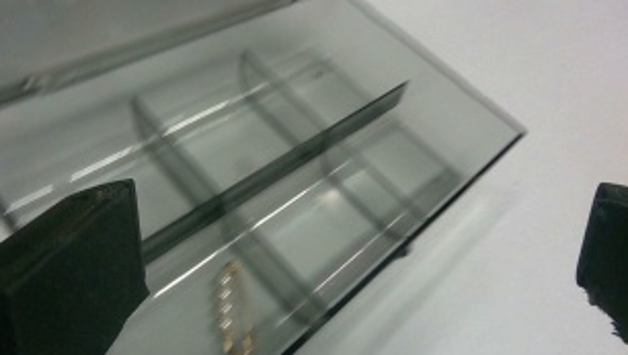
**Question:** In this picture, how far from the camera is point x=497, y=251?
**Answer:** Looks like 213 mm.

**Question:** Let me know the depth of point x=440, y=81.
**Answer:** It's 280 mm away.

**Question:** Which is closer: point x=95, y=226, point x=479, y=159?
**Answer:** Point x=95, y=226 is closer.

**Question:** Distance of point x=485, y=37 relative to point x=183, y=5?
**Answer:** ~209 mm

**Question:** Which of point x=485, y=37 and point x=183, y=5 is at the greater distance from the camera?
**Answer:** Point x=485, y=37, it's more distant.

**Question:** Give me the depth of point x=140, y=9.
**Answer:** Estimated at 253 mm.

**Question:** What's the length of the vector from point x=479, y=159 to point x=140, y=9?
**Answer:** Approximately 209 mm.

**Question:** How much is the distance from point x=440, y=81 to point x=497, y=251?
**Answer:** Close to 117 mm.

